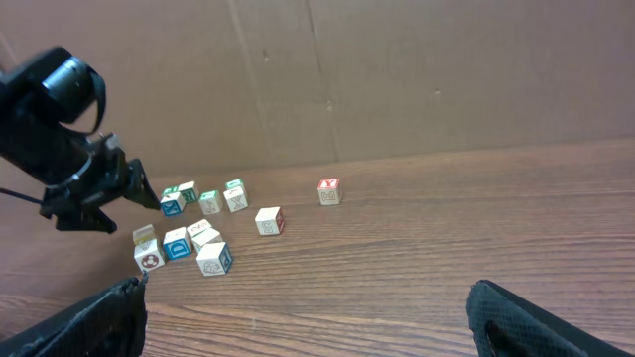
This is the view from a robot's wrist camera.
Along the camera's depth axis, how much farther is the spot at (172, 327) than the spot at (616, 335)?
3.9 inches
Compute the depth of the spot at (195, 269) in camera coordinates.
16.8 inches
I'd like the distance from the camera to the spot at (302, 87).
23.9 inches
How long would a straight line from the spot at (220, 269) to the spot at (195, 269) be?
1.9 inches
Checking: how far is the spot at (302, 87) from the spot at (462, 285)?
17.1 inches
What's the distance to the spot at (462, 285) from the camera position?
12.4 inches
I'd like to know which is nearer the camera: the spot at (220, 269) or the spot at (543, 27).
the spot at (220, 269)
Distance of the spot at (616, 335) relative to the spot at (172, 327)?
15.6 inches
